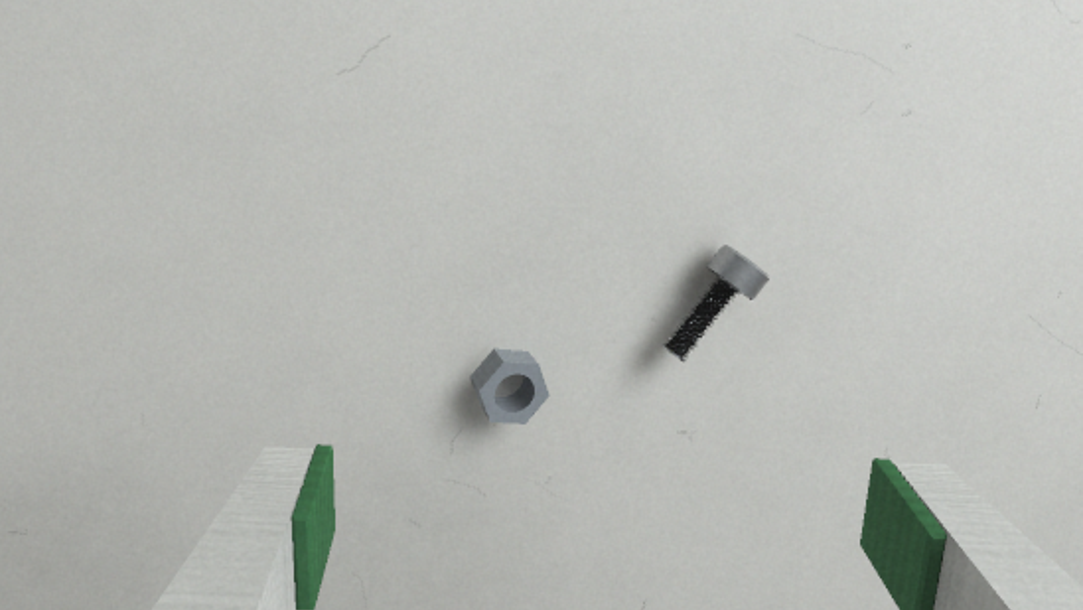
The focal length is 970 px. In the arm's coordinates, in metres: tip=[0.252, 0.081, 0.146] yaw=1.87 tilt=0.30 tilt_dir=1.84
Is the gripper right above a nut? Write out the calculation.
Nut: at (521, 397)
Going straight down, the gripper lands at: (478, 330)
Offset right in the image ≈ 0.008 m
Offset up in the image ≈ -0.014 m
Image right, in the arm's axes = (cos(yaw), sin(yaw)) = (cos(1.87), sin(1.87)) = (-0.295, 0.956)
Image up, in the arm's axes = (-sin(yaw), cos(yaw)) = (-0.956, -0.295)
Move = offset right × image right + offset up × image up = 0.008 × (-0.295, 0.956) + (-0.014) × (-0.956, -0.295) = (0.011, 0.012) m
Target = tip + move = (0.252, 0.081) + (0.011, 0.012) = (0.263, 0.093) m
Distance to move = √(0.011² + 0.012²) = 0.016 m
Lined up (within 0.02 m)? 0.016 < 0.02, so yes
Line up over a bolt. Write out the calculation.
Bolt: at (728, 281)
Going straight down, the gripper lands at: (478, 330)
Offset right in the image ≈ 0.048 m
Offset up in the image ≈ 0.009 m
Image right, in the arm's axes = (cos(yaw), sin(yaw)) = (cos(1.87), sin(1.87)) = (-0.295, 0.956)
Image up, in the arm's axes = (-sin(yaw), cos(yaw)) = (-0.956, -0.295)
Move = offset right × image right + offset up × image up = 0.048 × (-0.295, 0.956) + 0.009 × (-0.956, -0.295) = (-0.023, 0.043) m
Target = tip + move = (0.252, 0.081) + (-0.023, 0.043) = (0.229, 0.124) m
Distance to move = √((-0.023)² + 0.043²) = 0.049 m
Lined up to begin with (within 0.02 m)? 0.049 ≥ 0.02, so no
